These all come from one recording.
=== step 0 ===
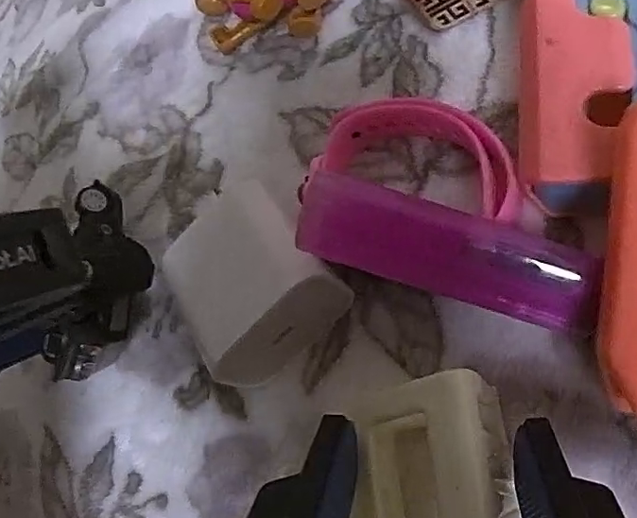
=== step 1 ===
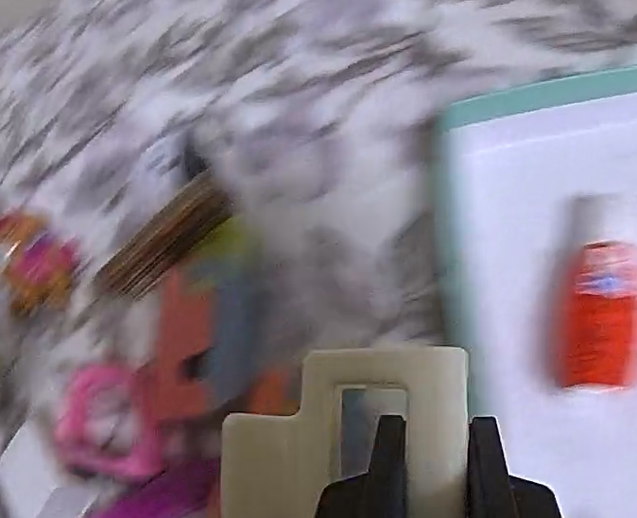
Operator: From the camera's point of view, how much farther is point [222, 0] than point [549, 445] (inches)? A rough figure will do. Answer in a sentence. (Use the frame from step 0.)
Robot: From the camera, point [222, 0] is more distant than point [549, 445] by 5 inches.
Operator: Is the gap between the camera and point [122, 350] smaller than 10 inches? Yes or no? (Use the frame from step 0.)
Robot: Yes.
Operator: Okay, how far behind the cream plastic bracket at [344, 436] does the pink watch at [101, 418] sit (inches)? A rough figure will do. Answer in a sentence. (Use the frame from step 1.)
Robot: The extra depth of the pink watch at [101, 418] over the cream plastic bracket at [344, 436] is 6 inches.
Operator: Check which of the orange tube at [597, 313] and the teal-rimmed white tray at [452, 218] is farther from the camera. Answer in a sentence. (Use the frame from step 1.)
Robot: When the orange tube at [597, 313] and the teal-rimmed white tray at [452, 218] are compared by camera distance, the farther is the teal-rimmed white tray.
